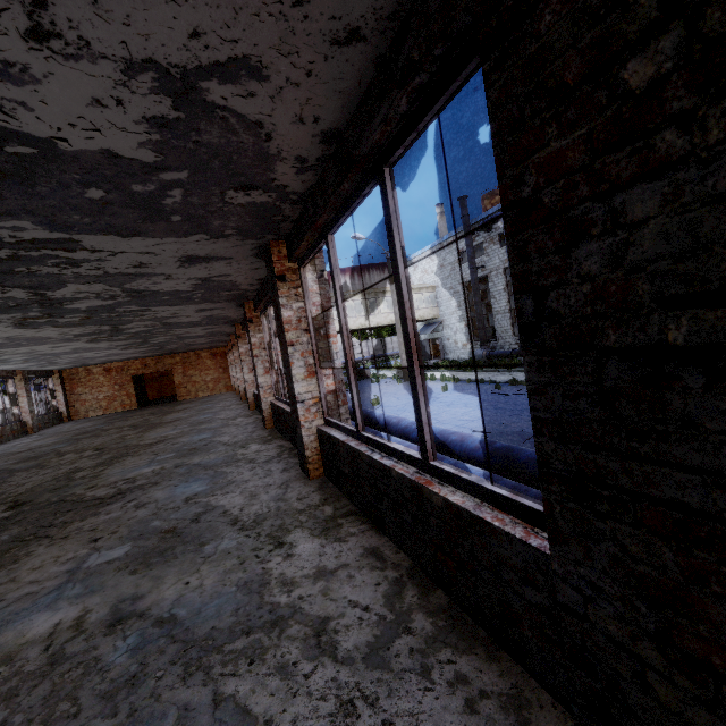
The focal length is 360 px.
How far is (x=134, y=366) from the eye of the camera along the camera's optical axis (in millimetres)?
23984

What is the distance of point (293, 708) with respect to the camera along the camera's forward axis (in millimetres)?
1739

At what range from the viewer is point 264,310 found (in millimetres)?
8141

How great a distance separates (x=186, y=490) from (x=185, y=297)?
3943mm

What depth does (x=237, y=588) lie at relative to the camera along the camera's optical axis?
9.04 ft

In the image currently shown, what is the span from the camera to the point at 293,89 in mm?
2119

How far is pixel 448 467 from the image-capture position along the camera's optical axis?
2332 mm

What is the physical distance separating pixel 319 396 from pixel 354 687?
3386 mm

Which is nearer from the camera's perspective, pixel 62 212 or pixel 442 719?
pixel 442 719

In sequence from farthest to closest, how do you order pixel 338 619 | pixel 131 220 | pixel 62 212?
pixel 131 220
pixel 62 212
pixel 338 619

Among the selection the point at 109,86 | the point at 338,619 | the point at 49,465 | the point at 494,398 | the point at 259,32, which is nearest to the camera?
the point at 259,32

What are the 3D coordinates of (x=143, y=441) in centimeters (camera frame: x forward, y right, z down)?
(1016, -615, 221)

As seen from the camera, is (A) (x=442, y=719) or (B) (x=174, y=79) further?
(B) (x=174, y=79)

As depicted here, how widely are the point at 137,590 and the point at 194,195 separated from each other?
11.0ft

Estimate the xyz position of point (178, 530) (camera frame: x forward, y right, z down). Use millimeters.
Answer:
(3957, -2009, 1824)

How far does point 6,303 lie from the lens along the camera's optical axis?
5.67 m

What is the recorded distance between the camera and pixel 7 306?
19.3ft

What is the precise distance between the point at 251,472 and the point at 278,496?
1.36m

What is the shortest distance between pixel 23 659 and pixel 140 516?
2.26m

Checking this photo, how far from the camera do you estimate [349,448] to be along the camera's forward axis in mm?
3688

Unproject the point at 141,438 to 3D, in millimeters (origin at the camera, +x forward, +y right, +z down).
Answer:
(10844, -6625, 2253)

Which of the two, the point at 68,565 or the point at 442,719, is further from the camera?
the point at 68,565

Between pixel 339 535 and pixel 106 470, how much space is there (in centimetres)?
653
